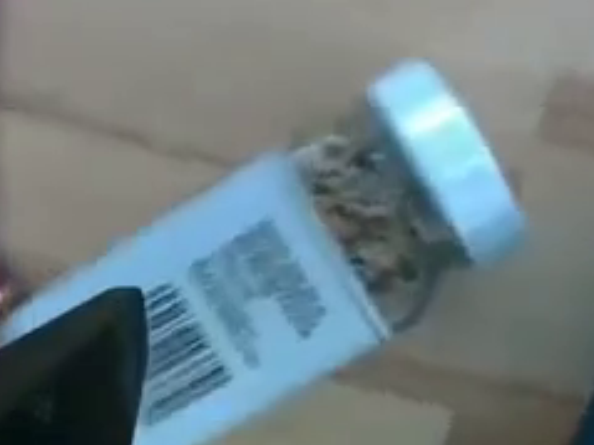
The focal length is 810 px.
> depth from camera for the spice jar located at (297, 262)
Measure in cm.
approx. 15.1 centimeters
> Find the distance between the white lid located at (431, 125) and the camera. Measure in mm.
approx. 148 millimeters
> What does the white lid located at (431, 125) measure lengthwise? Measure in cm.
approx. 4.0 centimeters
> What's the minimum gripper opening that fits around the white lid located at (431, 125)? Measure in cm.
approx. 1.5 centimeters
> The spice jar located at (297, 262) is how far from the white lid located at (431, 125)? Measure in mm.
approx. 35 millimeters
